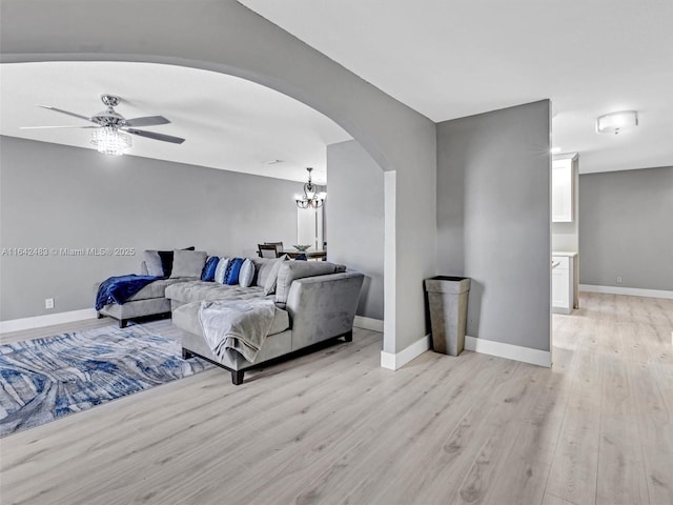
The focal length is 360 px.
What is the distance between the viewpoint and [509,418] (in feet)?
7.81

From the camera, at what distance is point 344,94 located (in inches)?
103

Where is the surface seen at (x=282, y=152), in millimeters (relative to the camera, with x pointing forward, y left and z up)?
(5566, 847, 1571)

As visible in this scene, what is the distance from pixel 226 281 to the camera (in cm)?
522

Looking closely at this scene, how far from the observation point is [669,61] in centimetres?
256

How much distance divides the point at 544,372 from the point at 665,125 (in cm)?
337

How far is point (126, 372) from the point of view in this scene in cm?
318

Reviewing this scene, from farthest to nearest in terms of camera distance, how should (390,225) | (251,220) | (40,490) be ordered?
(251,220) → (390,225) → (40,490)

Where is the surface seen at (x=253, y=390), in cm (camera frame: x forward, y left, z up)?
(282, 65, -109)

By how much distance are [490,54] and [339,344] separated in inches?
119

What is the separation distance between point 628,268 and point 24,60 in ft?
28.9

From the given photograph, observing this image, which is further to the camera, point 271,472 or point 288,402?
point 288,402

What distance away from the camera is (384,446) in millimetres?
2088

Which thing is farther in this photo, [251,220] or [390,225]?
[251,220]

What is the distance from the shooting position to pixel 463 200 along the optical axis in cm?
376

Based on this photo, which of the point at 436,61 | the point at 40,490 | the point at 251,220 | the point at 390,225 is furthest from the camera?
the point at 251,220

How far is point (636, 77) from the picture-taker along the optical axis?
2822mm

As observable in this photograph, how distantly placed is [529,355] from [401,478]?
215 cm

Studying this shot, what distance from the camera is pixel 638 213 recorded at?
672cm

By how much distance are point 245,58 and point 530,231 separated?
285 cm

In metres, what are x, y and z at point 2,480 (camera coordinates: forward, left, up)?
(1.80, 1.69, -1.15)

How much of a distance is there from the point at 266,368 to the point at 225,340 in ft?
2.02

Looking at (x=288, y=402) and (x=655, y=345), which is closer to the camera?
(x=288, y=402)
